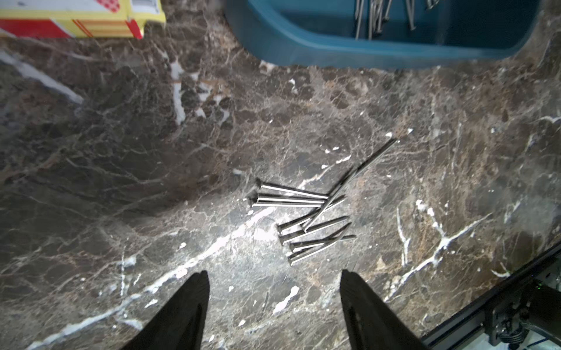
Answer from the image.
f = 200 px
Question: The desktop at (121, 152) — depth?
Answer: Estimated at 12.8 centimeters.

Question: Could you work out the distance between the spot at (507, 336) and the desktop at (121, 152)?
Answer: My estimate is 53.7 centimeters.

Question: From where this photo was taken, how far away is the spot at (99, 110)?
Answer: The camera is 12.2 centimeters from the spot at (99, 110).

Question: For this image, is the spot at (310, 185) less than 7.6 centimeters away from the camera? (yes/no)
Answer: no

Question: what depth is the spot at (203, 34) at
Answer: Close to 13.5 centimeters.

